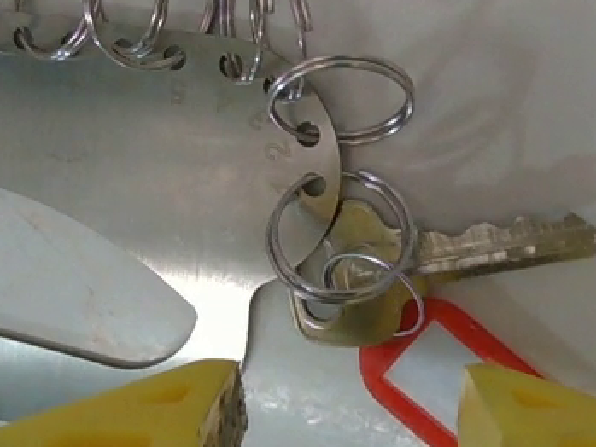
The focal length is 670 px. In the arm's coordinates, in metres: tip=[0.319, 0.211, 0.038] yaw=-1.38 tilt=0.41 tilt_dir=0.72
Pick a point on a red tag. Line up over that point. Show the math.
Red tag: pixel (410, 374)
Where the gripper would land: (379, 333)
Offset right in the picture ≈ 0.005 m
Offset up in the picture ≈ -0.008 m
Picture right, in the arm's axes = (cos(yaw), sin(yaw)) = (cos(-1.38), sin(-1.38)) = (0.190, -0.982)
Picture up, in the arm's axes = (-sin(yaw), cos(yaw)) = (0.982, 0.190)
Move = offset right * picture right + offset up * picture up = 0.005 * (0.190, -0.982) + (-0.008) * (0.982, 0.190) = (-0.007, -0.006) m
Target = tip + move = (0.319, 0.211) + (-0.007, -0.006) = (0.312, 0.205) m
Distance to move = sqrt((-0.007)^2 + (-0.006)^2) = 0.009 m
Lined up before the move (within 0.02 m)? 0.009 < 0.02, so yes
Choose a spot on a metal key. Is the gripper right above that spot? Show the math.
Metal key: pixel (537, 239)
Where the gripper would land: (379, 333)
Offset right in the picture ≈ 0.026 m
Offset up in the picture ≈ 0.017 m
Picture right, in the arm's axes = (cos(yaw), sin(yaw)) = (cos(-1.38), sin(-1.38)) = (0.190, -0.982)
Picture up, in the arm's axes = (-sin(yaw), cos(yaw)) = (0.982, 0.190)
Move = offset right * picture right + offset up * picture up = 0.026 * (0.190, -0.982) + 0.017 * (0.982, 0.190) = (0.022, -0.022) m
Target = tip + move = (0.319, 0.211) + (0.022, -0.022) = (0.341, 0.189) m
Distance to move = sqrt(0.022^2 + (-0.022)^2) = 0.031 m
Lined up (within 0.02 m)? 0.031 >= 0.02, so no
